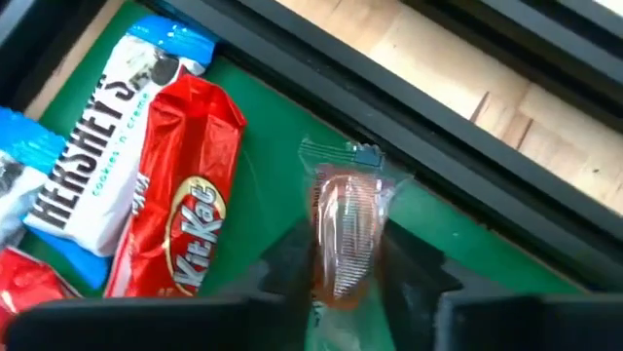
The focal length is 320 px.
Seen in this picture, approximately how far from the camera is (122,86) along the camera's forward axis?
107 millimetres

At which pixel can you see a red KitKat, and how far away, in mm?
(190,185), 95 mm

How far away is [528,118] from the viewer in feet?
0.365

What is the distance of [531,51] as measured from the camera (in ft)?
0.347

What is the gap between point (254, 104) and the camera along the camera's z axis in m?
0.116

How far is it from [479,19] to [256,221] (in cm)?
10.4

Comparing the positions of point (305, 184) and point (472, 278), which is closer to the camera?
point (472, 278)

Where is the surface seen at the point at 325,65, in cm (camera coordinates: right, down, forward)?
(0.3, -3.7, 10.6)

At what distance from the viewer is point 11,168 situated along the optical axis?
0.357 ft

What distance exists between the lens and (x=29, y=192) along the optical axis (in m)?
0.108

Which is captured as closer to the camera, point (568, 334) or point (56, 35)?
point (568, 334)

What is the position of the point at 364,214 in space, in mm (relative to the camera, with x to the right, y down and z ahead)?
(14, 11, 95)

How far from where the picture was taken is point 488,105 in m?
0.111

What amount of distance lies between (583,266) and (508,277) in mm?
22

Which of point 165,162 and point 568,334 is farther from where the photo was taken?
point 165,162

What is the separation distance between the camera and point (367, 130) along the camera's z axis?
0.105 meters

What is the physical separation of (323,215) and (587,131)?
9.9cm

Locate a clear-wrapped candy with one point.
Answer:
(348, 231)

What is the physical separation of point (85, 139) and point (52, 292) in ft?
0.168
